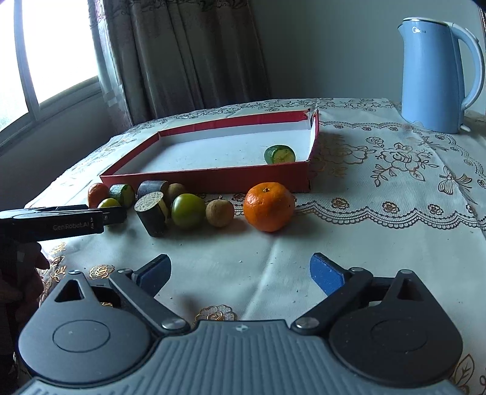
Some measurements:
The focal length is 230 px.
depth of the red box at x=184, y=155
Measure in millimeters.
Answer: 374
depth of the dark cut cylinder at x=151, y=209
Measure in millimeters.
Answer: 203
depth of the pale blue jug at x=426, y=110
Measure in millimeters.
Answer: 299
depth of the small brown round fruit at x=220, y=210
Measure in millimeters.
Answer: 200
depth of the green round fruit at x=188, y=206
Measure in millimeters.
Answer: 204
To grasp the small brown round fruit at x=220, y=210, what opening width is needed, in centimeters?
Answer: 2.5
